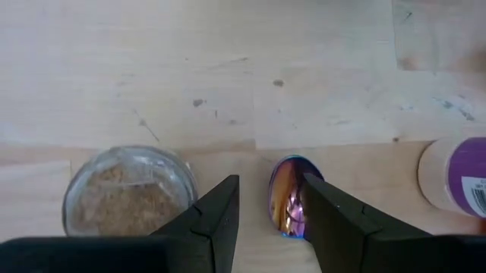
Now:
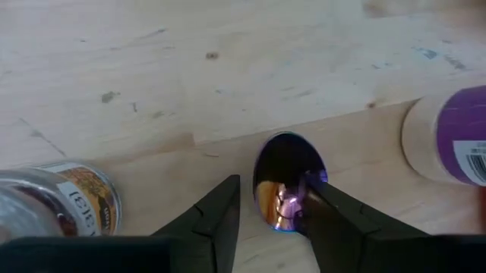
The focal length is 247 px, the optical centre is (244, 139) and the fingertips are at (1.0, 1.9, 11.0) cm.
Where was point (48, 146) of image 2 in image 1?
[149, 134]
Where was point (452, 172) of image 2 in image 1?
[458, 202]
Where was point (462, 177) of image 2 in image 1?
[466, 208]
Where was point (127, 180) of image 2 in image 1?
[201, 168]
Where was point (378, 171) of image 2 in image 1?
[394, 194]
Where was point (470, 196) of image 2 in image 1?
[472, 226]
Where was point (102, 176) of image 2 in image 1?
[186, 162]
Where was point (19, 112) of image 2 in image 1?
[134, 105]
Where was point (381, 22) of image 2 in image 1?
[410, 74]
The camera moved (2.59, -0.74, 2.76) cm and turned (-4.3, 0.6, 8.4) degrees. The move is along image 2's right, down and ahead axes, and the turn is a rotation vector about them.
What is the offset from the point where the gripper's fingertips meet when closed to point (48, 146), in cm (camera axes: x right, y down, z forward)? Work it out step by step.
In image 1: (149, 134)
Lens distortion: small
With the camera's turn undone = (149, 134) rotated by (4.3, -0.6, -8.4) degrees = (145, 130)
Parallax in x = 145 - 48 = 97 px
Pixels from centre = 145 - 244 = -99 px
Depth = (focal length · move right - pixels from centre · move ahead) / parallax = (247 · 2.59 - (-99) · 2.76) / 97 = (639.73 - (-273.24)) / 97 = 912.97 / 97 = 9.4 cm
Right of the camera = (x - centre x) · depth / focal length = (48 - 244) · 9.4 / 247 = -7.5 cm
Down from the camera = (y - centre y) · depth / focal length = (146 - 139) · 9.4 / 247 = 0.3 cm
From the fingertips = (right, down, depth) - fingertips = (-7.5, 0.3, 9.4) - (1.0, 1.9, 11.0) = (-8.5, -1.6, -1.6) cm
Between the fingers? no
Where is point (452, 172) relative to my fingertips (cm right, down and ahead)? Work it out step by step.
In image 1: (458, 202)
Lens distortion: small
With the camera's turn undone = (458, 202) rotated by (4.3, -0.6, -8.4) degrees = (457, 151)
Parallax in y = 151 - 172 = -21 px
Pixels from centre = 151 - 139 = 12 px
Depth = (focal length · move down - pixels from centre · move ahead) / parallax = (247 · (-0.74) - 12 · 2.76) / (-21) = (-182.78 - 33.12) / (-21) = -215.9 / (-21) = 10.3 cm
Right of the camera = (x - centre x) · depth / focal length = (452 - 244) · 10.3 / 247 = 8.7 cm
Down from the camera = (y - centre y) · depth / focal length = (172 - 139) · 10.3 / 247 = 1.4 cm
From the fingertips = (right, down, depth) - fingertips = (8.7, 1.4, 10.3) - (1.0, 1.9, 11.0) = (7.7, -0.5, -0.7) cm
Between the fingers? no
